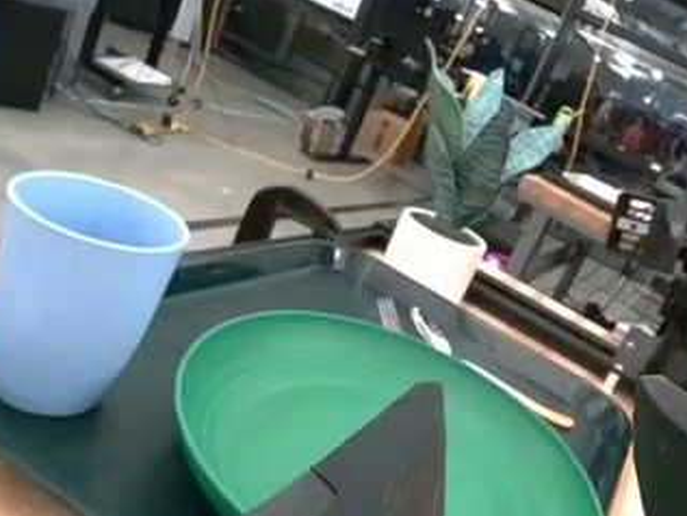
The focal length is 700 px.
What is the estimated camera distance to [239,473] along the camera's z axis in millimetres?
372

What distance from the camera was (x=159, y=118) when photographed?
155.97 inches

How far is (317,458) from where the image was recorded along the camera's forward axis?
408 millimetres

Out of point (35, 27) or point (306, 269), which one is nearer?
point (306, 269)

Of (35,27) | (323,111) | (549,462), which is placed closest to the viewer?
(549,462)

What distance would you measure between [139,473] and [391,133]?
4.562m

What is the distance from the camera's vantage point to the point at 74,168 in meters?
3.053

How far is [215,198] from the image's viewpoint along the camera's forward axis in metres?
3.363

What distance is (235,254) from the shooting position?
1.976 feet

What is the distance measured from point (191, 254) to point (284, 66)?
4614 mm

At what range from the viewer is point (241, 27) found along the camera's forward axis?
507.7 cm

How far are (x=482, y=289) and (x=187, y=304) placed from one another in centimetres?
39.5

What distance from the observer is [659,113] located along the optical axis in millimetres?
4004

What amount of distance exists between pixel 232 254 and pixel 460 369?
0.216 meters

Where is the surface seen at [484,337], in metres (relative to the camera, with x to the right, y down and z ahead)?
(0.141, 0.079, 0.685)

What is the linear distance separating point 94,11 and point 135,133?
23.58 inches

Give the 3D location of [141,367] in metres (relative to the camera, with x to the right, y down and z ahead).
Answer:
(-0.116, 0.065, 0.437)

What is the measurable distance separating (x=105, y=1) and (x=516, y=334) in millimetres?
3634

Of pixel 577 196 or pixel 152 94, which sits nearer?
pixel 577 196

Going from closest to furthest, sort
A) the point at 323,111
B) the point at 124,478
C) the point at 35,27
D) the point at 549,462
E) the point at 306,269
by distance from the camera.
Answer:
1. the point at 124,478
2. the point at 549,462
3. the point at 306,269
4. the point at 35,27
5. the point at 323,111

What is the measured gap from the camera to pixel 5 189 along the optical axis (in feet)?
8.620

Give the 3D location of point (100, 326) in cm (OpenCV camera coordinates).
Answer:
(-11.0, 3.2, 34.9)

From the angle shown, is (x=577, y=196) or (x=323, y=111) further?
(x=323, y=111)
